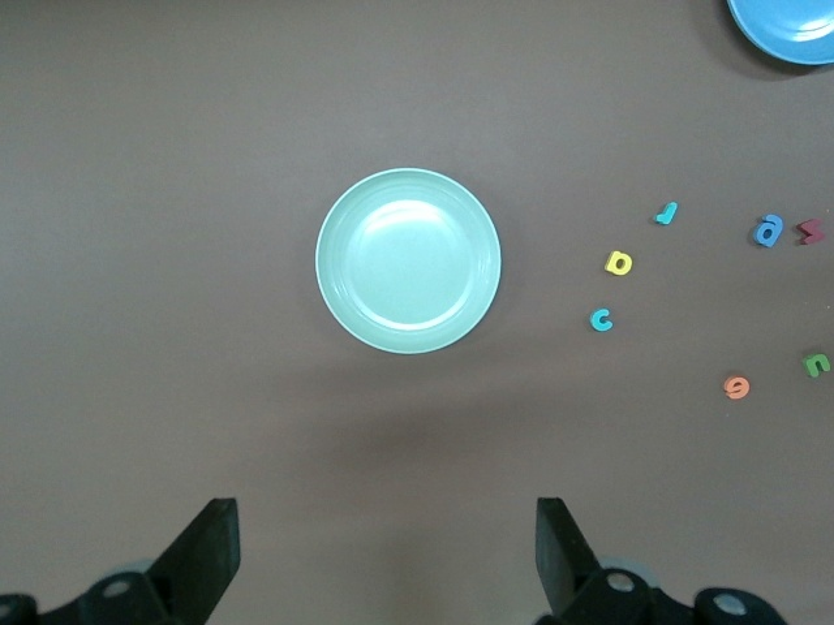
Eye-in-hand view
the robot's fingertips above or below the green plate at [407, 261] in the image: below
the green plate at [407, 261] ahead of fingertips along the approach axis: 40 cm
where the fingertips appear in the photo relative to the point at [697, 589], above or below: above
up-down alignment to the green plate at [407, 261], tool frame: up 9 cm
